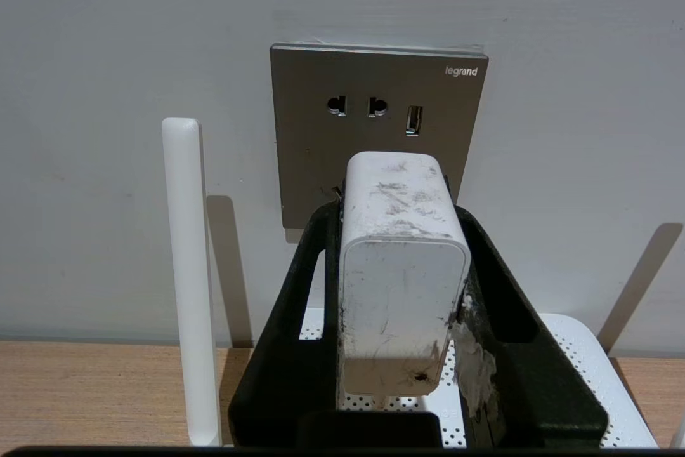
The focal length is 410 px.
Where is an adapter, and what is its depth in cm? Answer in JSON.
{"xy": [403, 278], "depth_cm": 9.9}
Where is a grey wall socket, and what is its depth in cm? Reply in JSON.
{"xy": [355, 83], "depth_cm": 16.4}
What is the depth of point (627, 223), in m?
0.217
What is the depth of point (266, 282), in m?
0.240
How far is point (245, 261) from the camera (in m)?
0.230
